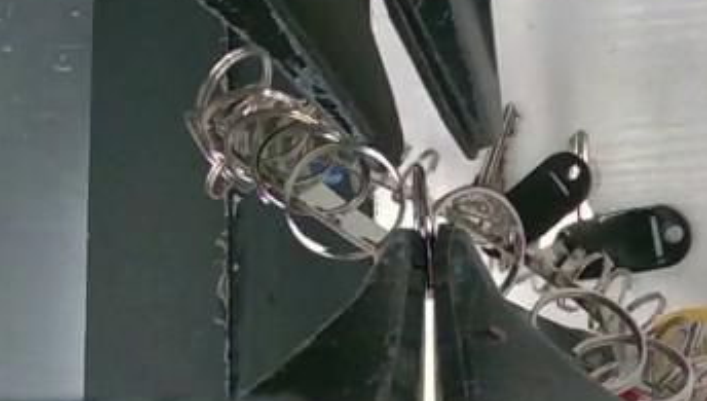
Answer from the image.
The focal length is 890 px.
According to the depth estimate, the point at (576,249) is 0.31 meters from the camera.
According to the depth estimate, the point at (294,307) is 0.36 meters from the camera.
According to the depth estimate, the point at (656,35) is 0.31 meters from the camera.
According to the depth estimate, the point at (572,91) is 0.32 meters from the camera.
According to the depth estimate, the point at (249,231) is 0.36 meters from the camera.
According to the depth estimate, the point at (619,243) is 0.30 meters from the camera.
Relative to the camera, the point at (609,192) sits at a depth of 0.31 meters.
